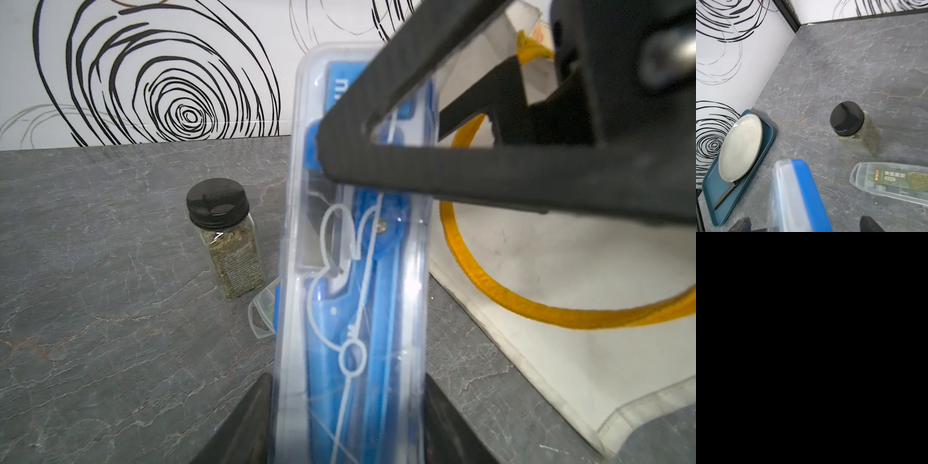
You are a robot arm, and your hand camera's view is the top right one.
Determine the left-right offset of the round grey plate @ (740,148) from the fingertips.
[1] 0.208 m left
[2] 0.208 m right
[1]
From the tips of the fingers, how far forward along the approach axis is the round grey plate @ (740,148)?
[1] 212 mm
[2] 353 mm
[2]
